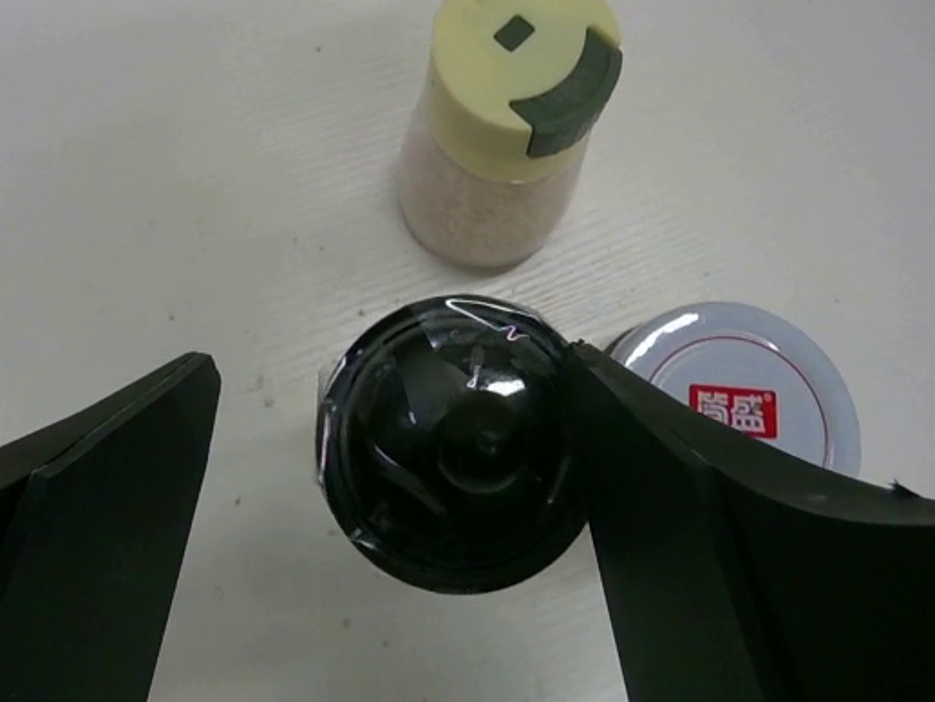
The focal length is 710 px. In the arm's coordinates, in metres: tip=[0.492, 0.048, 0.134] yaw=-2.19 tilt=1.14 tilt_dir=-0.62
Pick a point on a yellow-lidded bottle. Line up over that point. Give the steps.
Yellow-lidded bottle: at (527, 58)
Going straight down, the gripper lands at: (388, 366)
Offset right in the picture ≈ 0.034 m
Offset up in the picture ≈ 0.073 m
Picture right, in the arm's axes = (cos(yaw), sin(yaw)) = (cos(-2.19), sin(-2.19)) = (-0.580, -0.814)
Picture up, in the arm's axes = (-sin(yaw), cos(yaw)) = (0.814, -0.580)
Move = offset right × picture right + offset up × picture up = 0.034 × (-0.580, -0.814) + 0.073 × (0.814, -0.580) = (0.040, -0.070) m
Target = tip + move = (0.492, 0.048) + (0.040, -0.070) = (0.532, -0.022) m
Distance to move = √(0.040² + (-0.070)²) = 0.081 m
Already lined up (within 0.02 m)? 0.081 ≥ 0.02, so no
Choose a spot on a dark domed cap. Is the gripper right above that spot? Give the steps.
Dark domed cap: at (447, 474)
Going straight down, the gripper lands at: (388, 366)
Offset right in the picture ≈ 0.011 m
Offset up in the picture ≈ -0.023 m
Picture right, in the arm's axes = (cos(yaw), sin(yaw)) = (cos(-2.19), sin(-2.19)) = (-0.580, -0.814)
Picture up, in the arm's axes = (-sin(yaw), cos(yaw)) = (0.814, -0.580)
Move = offset right × picture right + offset up × picture up = 0.011 × (-0.580, -0.814) + (-0.023) × (0.814, -0.580) = (-0.025, 0.004) m
Target = tip + move = (0.492, 0.048) + (-0.025, 0.004) = (0.467, 0.052) m
Distance to move = √((-0.025)² + 0.004²) = 0.025 m
Lined up (within 0.02 m)? 0.025 ≥ 0.02, so no
